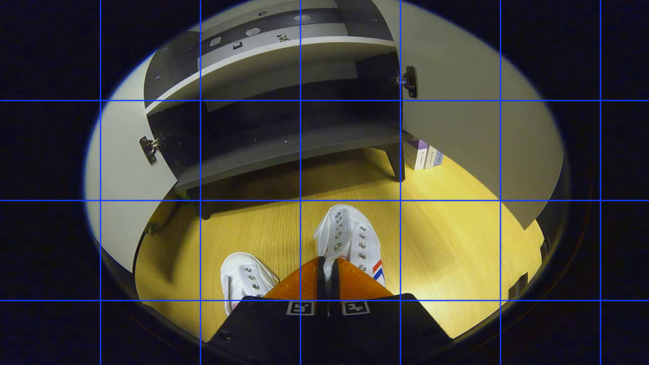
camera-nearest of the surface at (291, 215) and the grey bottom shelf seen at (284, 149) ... the grey bottom shelf seen at (284, 149)
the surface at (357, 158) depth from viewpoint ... 44 cm
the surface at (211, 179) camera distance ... 23 cm
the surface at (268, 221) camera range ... 30 cm
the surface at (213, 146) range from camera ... 37 cm
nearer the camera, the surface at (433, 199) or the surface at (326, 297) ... the surface at (326, 297)
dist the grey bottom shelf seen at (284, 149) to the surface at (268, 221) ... 16 cm
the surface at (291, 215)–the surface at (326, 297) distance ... 24 cm
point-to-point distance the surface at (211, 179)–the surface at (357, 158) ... 37 cm
